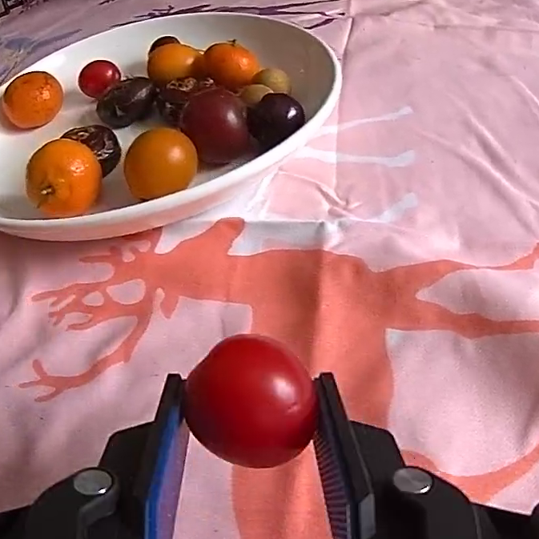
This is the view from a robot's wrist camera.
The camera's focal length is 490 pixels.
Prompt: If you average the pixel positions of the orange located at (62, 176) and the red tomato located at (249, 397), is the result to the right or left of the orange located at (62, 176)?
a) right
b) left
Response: a) right

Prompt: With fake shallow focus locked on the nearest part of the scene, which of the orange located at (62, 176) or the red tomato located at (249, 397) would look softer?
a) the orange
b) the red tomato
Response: a) the orange

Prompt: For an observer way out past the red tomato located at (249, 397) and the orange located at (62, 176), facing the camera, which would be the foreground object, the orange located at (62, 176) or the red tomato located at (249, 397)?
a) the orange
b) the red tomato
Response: a) the orange

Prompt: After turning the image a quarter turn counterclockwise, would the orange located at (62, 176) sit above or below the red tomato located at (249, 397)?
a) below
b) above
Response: a) below

